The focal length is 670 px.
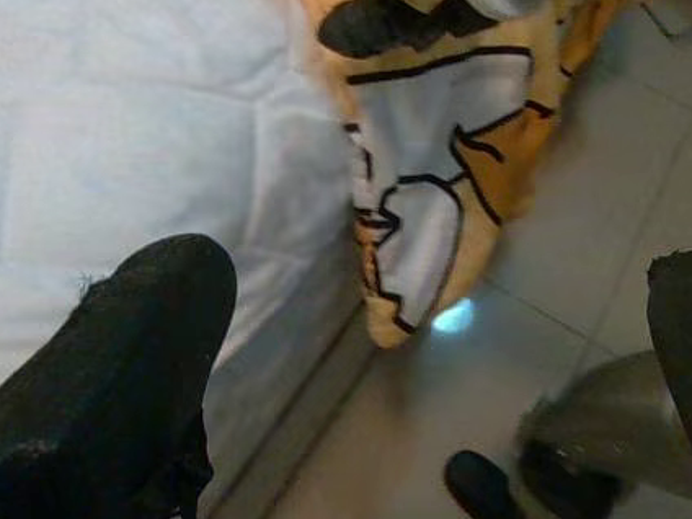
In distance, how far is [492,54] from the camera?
0.452 meters

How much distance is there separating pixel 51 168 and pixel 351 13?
0.548 feet

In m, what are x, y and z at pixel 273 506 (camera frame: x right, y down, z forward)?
(-0.089, 0.307, 0.852)

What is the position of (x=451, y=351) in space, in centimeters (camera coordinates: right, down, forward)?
(14.8, 12.9, 93.3)

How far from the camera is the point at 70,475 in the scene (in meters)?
0.063

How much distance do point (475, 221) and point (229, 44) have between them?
0.221 metres

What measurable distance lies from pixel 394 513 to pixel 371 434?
9.9 cm

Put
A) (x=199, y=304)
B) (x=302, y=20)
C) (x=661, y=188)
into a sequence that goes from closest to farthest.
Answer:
1. (x=199, y=304)
2. (x=302, y=20)
3. (x=661, y=188)

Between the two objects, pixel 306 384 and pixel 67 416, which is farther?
pixel 306 384

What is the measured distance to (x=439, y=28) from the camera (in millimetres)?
323

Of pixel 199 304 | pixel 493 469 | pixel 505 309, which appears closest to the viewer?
pixel 199 304

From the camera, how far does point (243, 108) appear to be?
378 mm

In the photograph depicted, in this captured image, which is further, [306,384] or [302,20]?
[306,384]

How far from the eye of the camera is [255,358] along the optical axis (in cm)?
43.8

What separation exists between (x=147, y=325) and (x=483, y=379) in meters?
0.884

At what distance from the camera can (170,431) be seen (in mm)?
81

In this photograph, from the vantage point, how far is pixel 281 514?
851mm

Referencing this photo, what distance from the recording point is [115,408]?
0.068m

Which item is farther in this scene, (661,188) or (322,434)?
(661,188)

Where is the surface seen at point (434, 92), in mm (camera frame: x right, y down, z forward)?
(60, -112, 438)

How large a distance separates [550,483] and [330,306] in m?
0.244

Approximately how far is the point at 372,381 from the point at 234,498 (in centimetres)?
34.0

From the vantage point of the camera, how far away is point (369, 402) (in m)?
0.901
